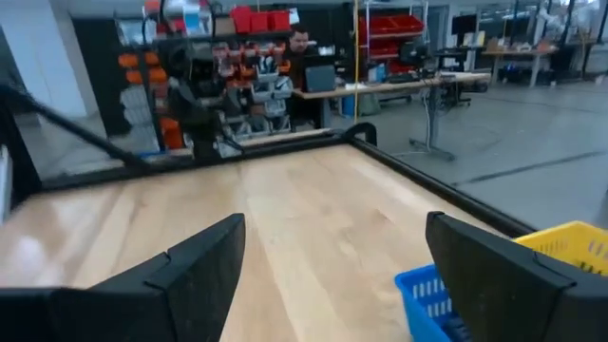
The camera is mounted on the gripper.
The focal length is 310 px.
After a 0.08 metres push forward along its pointing axis, is the end effector still shy of the blue bin seen at (416,284)?
Answer: Yes
How far do I shift left or right to line up with the yellow bin seen at (573,241), in m?
Answer: Roughly 0.262 metres to the right for the yellow bin seen at (573,241).
Sideways distance, fingertips to the blue bin seen at (416,284), in m?
Answer: Approximately 0.085 metres to the right.
Is the yellow bin seen at (573,241) still farther away than 0.09 metres along the line the tool tip is pointing?
Answer: Yes
